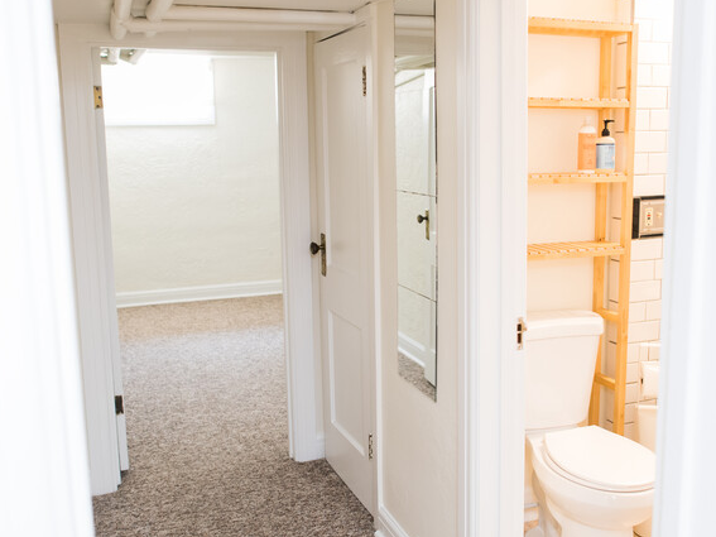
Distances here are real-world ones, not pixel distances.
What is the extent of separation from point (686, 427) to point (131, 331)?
18.8ft

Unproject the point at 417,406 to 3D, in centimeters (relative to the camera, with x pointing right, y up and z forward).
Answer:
(21, -48, 263)

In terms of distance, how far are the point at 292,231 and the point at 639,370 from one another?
5.51ft

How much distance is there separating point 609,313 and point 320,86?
1.61 metres

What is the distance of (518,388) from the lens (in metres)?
2.17

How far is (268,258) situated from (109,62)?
240 centimetres

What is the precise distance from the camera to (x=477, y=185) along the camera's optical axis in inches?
80.7

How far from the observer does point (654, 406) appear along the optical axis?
116 inches

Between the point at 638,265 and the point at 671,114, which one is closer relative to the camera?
the point at 671,114

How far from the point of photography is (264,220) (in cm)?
733

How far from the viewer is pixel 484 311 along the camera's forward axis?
211 centimetres

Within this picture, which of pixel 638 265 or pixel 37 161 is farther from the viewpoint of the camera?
pixel 638 265

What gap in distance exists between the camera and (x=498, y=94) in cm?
202

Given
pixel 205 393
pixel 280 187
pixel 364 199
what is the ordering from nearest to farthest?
pixel 364 199 < pixel 280 187 < pixel 205 393

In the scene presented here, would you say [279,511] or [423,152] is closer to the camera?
[423,152]

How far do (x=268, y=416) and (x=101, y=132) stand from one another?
6.12 feet

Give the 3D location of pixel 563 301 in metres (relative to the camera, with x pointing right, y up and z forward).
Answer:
(0.83, -0.13, 2.98)

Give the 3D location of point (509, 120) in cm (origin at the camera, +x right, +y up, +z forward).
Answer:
(42, 41, 203)

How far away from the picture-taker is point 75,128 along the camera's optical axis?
3241 mm

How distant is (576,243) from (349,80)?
1.13m

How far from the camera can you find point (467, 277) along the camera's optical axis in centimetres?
213

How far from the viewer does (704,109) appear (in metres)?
0.96

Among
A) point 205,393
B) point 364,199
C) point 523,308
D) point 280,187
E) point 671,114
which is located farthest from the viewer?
point 205,393
